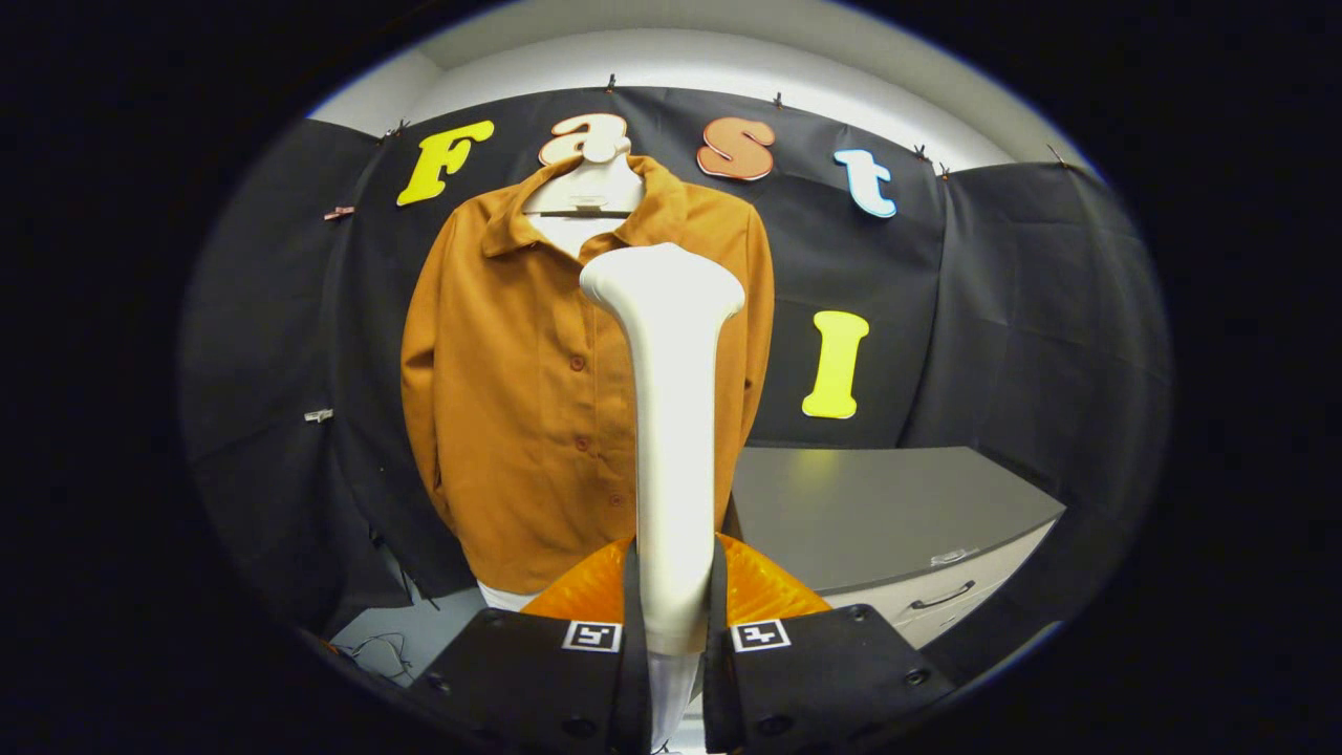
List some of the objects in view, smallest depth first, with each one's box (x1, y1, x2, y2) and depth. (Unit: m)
1. white mannequin: [522, 136, 645, 259]; 0.328 m
2. brown button-up shirt: [402, 156, 774, 594]; 0.350 m
3. yellow letter: [802, 310, 869, 418]; 0.784 m

